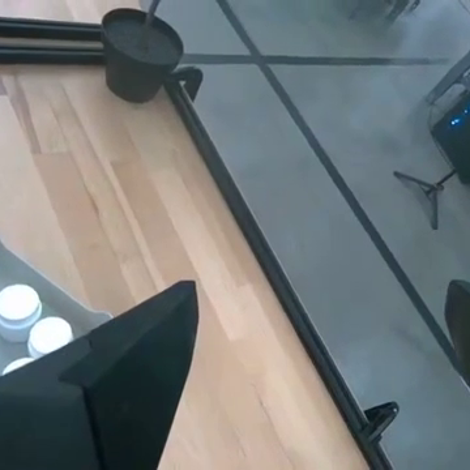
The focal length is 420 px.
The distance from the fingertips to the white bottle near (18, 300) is 40 cm.
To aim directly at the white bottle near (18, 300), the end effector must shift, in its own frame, down.
